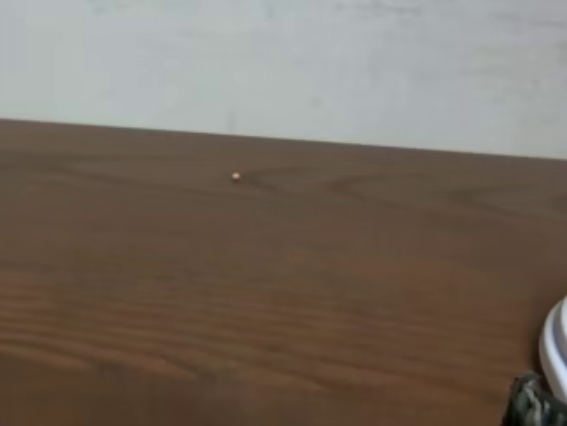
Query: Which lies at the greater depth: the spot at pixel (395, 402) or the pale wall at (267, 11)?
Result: The pale wall at (267, 11).
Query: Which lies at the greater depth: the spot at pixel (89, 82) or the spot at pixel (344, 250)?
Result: The spot at pixel (89, 82).
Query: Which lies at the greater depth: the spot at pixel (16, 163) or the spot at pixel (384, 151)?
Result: The spot at pixel (384, 151).
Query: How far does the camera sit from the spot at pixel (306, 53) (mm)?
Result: Roughly 569 millimeters.
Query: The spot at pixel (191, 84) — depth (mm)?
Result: Roughly 588 millimeters.
